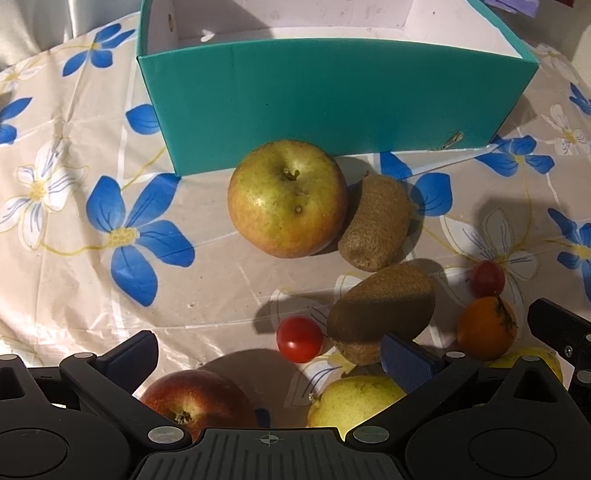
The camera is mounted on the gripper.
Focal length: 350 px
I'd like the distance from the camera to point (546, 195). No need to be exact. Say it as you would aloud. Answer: eleven inches
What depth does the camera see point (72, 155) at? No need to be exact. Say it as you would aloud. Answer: ten inches
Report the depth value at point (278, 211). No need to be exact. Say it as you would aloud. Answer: seven inches
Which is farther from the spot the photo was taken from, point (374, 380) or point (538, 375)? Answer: point (374, 380)
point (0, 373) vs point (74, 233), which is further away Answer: point (74, 233)
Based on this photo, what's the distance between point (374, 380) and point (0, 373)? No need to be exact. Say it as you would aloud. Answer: six inches
